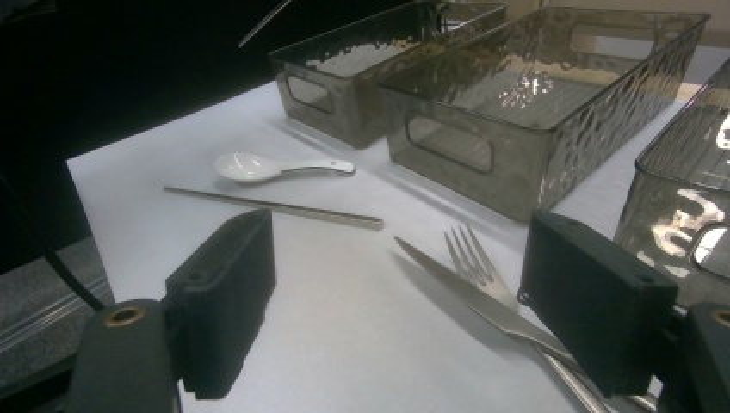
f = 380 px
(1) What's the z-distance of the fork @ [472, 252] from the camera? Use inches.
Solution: About 10.0 in
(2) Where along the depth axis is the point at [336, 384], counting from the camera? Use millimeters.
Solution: About 197 mm
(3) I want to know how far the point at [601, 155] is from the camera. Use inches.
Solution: About 11.6 in
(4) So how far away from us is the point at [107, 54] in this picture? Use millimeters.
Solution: About 929 mm
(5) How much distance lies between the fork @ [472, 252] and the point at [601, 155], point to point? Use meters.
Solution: About 0.141 m
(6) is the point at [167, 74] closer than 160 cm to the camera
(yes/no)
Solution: Yes
